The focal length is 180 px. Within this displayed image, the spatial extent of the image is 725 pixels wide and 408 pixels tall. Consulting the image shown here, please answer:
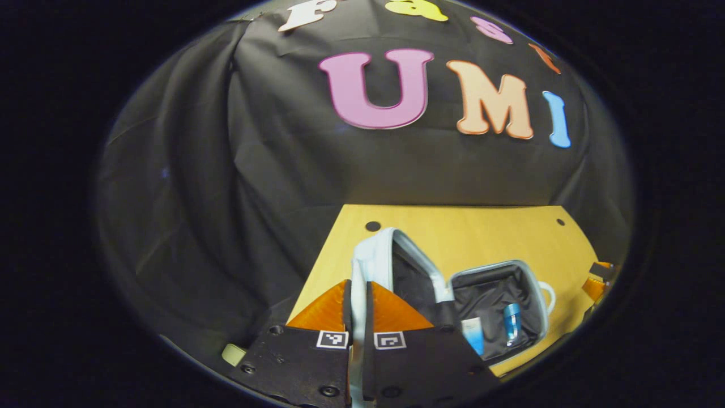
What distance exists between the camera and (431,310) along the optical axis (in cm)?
26.8

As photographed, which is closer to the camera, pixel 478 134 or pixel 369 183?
pixel 478 134

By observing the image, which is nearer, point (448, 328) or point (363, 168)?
point (448, 328)

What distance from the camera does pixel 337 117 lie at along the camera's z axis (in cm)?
46.7

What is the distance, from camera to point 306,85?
398mm

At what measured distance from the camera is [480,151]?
0.471m

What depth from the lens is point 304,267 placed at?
890 mm

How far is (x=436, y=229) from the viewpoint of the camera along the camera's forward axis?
0.547 m

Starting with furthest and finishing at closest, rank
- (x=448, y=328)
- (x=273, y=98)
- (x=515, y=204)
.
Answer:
1. (x=515, y=204)
2. (x=273, y=98)
3. (x=448, y=328)

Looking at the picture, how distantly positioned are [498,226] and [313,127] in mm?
728

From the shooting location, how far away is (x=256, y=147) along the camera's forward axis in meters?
0.537

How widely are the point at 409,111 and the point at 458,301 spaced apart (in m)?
0.561

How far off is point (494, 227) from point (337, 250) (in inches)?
21.22

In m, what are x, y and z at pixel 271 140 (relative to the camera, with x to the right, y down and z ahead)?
(-0.310, -0.262, 0.526)

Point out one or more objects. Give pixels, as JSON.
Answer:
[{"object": "blue bottle", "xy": [511, 322]}]

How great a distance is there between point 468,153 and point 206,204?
2.960ft

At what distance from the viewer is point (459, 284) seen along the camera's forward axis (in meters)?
0.320

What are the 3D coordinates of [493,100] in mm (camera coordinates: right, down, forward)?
(400, -372, 343)
